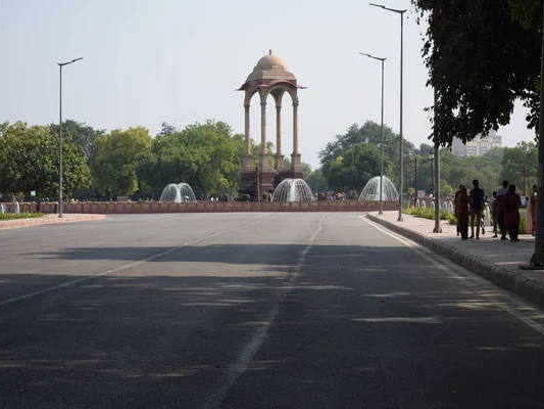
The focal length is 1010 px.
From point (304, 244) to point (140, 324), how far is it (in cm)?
1835

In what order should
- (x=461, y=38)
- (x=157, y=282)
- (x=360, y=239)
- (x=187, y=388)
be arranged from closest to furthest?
(x=187, y=388) → (x=157, y=282) → (x=461, y=38) → (x=360, y=239)

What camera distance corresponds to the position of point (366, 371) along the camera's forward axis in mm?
8008

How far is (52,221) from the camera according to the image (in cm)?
5726

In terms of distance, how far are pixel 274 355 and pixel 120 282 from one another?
765cm

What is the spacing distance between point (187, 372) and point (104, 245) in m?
20.5

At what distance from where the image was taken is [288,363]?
330 inches

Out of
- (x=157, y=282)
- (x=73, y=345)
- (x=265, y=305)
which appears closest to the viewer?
(x=73, y=345)

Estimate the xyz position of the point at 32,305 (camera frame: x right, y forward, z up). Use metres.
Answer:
(-3.02, 12.70, -1.26)

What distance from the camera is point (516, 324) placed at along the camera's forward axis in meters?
11.3

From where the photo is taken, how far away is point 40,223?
5492cm

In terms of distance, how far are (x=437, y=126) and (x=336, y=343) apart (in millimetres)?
18853

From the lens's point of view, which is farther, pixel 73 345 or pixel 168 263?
pixel 168 263

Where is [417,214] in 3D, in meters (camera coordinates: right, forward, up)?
(9.23, 63.59, -0.61)

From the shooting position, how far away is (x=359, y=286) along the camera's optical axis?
1567 cm

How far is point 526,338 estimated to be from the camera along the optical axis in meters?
10.1

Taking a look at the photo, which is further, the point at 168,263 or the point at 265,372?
the point at 168,263

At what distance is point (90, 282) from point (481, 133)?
1545 centimetres

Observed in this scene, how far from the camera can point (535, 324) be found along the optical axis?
37.2 feet

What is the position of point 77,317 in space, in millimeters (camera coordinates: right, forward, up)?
(-2211, 11438, -1279)

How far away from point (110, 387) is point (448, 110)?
21500 mm

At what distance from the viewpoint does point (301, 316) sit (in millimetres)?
11692

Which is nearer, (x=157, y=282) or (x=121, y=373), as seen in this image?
(x=121, y=373)
